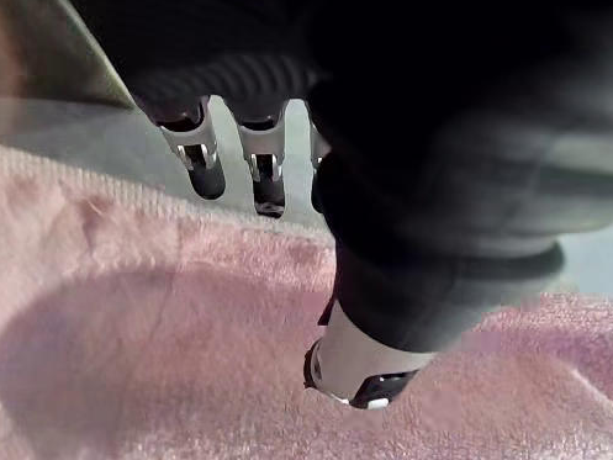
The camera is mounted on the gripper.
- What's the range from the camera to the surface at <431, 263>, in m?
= 0.065
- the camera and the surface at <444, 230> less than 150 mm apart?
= Yes
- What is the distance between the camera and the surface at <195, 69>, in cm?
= 8.8
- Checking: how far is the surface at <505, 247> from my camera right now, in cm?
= 6.2
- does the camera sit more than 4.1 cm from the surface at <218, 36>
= Yes
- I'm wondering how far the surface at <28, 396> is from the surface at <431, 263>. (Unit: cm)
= 15.6
